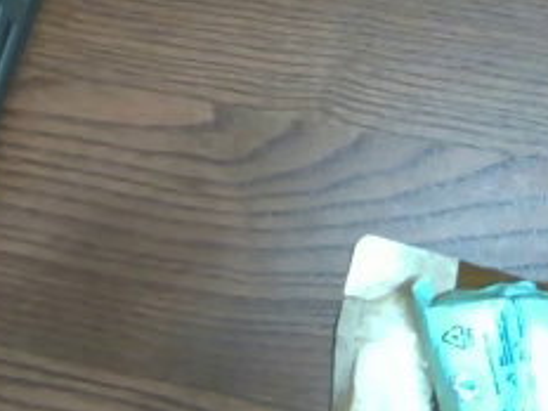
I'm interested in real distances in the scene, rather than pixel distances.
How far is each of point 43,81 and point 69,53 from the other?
18mm

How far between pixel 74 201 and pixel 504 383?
193 mm

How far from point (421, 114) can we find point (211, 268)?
11.5 cm

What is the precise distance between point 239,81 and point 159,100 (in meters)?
0.038

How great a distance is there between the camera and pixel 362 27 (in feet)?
1.144

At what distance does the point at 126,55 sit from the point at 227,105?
0.176 feet

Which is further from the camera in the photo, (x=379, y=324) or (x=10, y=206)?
(x=10, y=206)

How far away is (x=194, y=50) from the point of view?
35.0cm

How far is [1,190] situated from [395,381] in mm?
190

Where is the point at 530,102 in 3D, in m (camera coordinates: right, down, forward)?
(0.113, -0.046, 0.343)

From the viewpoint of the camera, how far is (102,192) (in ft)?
1.127

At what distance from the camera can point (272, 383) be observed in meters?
0.333

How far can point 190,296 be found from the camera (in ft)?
1.108

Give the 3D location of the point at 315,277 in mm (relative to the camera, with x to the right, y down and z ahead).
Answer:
(17, 30, 337)

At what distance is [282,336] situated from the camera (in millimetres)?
335

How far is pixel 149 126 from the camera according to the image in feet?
1.136

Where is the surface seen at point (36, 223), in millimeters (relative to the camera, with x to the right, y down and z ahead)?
(-107, 8, 343)

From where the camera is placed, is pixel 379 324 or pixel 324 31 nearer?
pixel 379 324

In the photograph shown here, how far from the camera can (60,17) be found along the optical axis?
353mm

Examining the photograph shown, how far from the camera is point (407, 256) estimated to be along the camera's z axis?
0.336 meters
